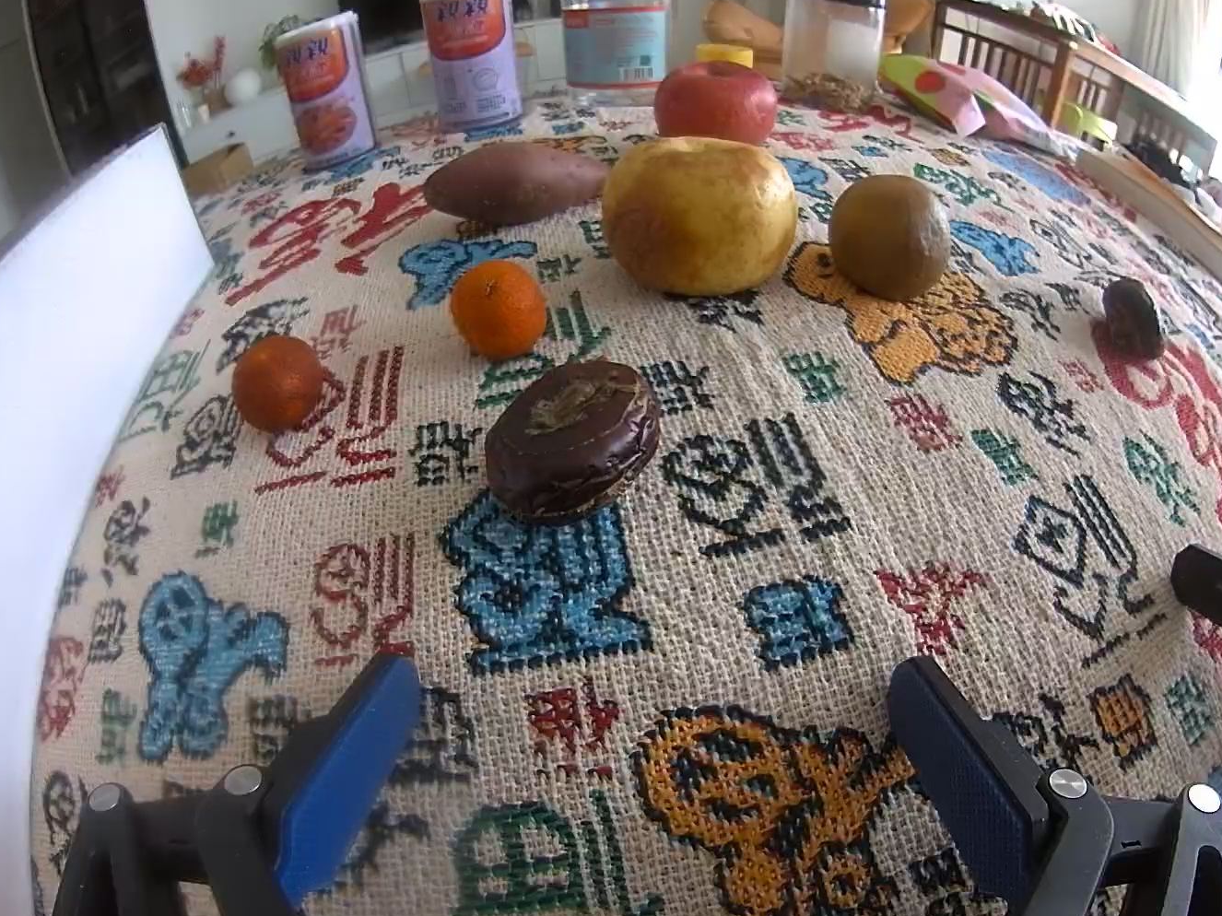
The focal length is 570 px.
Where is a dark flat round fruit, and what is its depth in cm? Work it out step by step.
Location: (572, 440)
Edges: (505, 508), (639, 373)
Span in the image = sqrt((639 - 505)^2 + (508 - 373)^2) = 190 px
Actual span: about 4.2 cm
Distance = focal length * actual span / span in the image = 570 * 4.2 / 190 = 12.6 cm
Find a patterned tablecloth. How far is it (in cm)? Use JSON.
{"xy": [747, 534], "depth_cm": 13.1}
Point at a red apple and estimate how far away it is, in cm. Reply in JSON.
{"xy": [717, 102], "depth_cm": 23.3}
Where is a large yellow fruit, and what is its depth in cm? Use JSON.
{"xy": [699, 215], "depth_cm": 15.4}
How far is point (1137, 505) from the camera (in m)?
0.13
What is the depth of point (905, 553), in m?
0.13
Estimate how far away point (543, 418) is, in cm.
12.4
